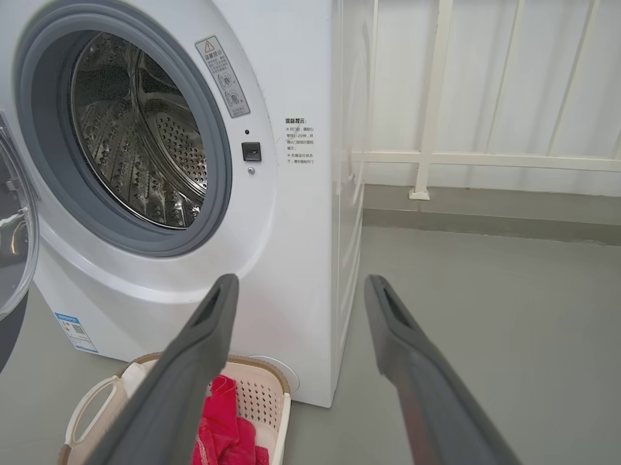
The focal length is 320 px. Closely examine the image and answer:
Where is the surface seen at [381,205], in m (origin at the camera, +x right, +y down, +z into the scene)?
(0.236, -0.089, 1.079)

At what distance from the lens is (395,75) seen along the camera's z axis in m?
1.021

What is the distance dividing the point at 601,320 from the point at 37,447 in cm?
112.2

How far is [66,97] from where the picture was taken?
442 mm

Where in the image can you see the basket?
(90, 400)

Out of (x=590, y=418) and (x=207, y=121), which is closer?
(x=207, y=121)

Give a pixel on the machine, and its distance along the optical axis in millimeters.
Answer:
[303, 258], 385 millimeters

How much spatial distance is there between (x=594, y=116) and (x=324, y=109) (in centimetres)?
110.4

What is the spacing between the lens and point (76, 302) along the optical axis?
0.558 metres

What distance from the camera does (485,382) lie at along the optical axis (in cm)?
58.2

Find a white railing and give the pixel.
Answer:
[524,159]

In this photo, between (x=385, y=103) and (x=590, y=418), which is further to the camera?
(x=385, y=103)

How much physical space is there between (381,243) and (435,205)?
0.241 meters

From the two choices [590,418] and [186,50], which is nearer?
[186,50]

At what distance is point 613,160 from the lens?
0.958 m

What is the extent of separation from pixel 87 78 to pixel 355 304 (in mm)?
670

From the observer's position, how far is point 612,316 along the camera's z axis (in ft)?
2.308

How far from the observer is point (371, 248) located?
3.242 ft

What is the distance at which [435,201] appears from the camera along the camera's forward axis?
1.118 meters

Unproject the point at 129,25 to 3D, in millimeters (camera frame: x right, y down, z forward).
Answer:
(-190, -218, 311)
